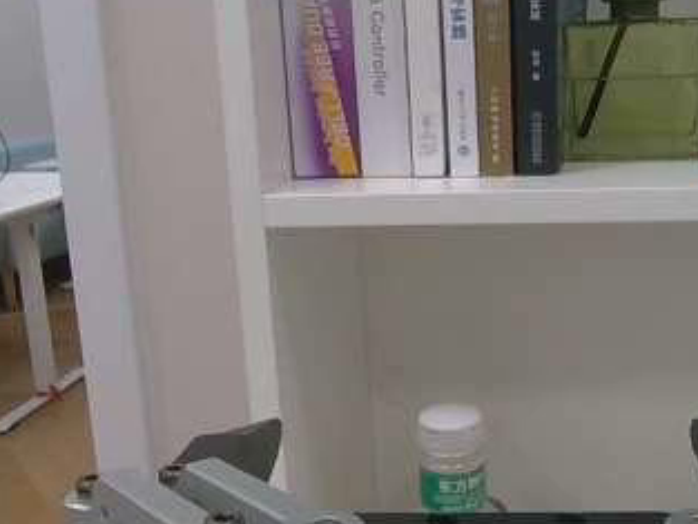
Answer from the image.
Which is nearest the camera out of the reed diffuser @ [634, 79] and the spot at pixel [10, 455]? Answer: the reed diffuser @ [634, 79]
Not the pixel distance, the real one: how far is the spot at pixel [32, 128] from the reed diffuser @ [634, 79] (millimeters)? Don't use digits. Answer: five thousand seventy-one millimetres
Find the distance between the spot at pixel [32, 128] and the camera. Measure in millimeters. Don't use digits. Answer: five thousand one hundred sixty-five millimetres
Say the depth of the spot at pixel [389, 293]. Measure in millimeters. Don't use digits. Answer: seven hundred thirty-seven millimetres
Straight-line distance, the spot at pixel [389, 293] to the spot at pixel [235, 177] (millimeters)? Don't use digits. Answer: two hundred seventy-seven millimetres
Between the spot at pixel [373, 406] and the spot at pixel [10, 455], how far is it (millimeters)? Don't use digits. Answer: two thousand three hundred fifty-three millimetres
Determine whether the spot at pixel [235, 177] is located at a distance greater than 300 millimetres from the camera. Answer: yes
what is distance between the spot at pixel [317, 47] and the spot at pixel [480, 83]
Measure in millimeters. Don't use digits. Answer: one hundred millimetres
